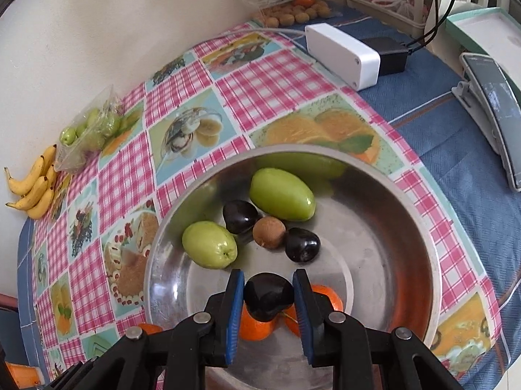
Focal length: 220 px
Is it correct to say that the small brown fruit seen at 269,231 sits farther from the camera than the dark plum seen at 269,296?
A: no
B: yes
B
With y growing downward, would a filter keeping objects whose y is smaller than the y of the small brown fruit seen at 269,231 keep the dark plum seen at 269,296?
A: yes
B: no
B
Suppose I mirror this picture across its horizontal axis. Would the white box seen at 343,54 then appear on the right or left?
A: left
B: right
B
In a re-render with exponential distance fog, which would show weaker contrast, the small brown fruit seen at 269,231 or the dark plum seen at 269,296?
A: the dark plum
B: the small brown fruit
B
If the photo were rotated 360 degrees, which side would the round metal bowl seen at 394,245 end up on, left or right?
A: left
B: right
B
